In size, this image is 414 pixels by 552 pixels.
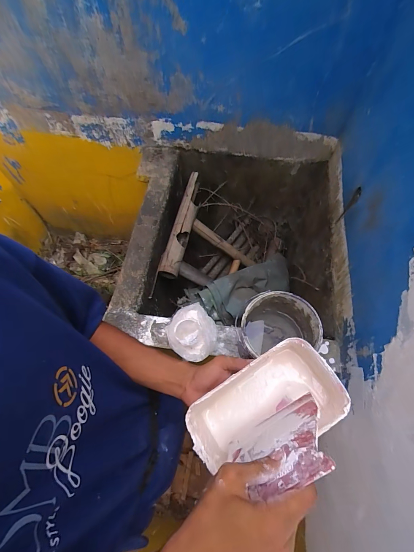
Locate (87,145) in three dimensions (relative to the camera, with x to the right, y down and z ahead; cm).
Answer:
(-54.0, -57.3, 126.5)

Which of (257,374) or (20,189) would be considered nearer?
(257,374)

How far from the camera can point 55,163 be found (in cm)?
138.9

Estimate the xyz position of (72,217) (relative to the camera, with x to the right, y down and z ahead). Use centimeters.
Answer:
(-86.9, -35.5, 176.7)

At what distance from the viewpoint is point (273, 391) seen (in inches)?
14.90

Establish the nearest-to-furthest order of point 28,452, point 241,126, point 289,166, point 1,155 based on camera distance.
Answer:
point 28,452 → point 241,126 → point 289,166 → point 1,155

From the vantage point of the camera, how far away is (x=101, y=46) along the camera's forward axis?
0.898 meters

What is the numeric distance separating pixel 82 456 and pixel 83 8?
113.5cm

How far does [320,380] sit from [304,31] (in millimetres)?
1006

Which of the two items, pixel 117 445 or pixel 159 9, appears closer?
pixel 117 445

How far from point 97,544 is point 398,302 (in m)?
0.635

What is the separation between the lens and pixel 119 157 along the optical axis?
1293 millimetres

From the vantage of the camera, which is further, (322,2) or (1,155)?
(1,155)

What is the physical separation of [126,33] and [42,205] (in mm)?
1139

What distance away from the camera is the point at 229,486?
0.708 feet

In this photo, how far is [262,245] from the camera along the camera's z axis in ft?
5.516

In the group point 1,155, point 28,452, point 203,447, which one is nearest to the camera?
point 28,452

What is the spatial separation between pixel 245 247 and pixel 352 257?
2.457 feet

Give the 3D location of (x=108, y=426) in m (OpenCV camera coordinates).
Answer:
(-0.133, 0.205, 0.341)

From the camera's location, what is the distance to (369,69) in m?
0.889

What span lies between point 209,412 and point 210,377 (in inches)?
1.91

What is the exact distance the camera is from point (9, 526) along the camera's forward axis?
0.611 feet

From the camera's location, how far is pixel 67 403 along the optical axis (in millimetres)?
263
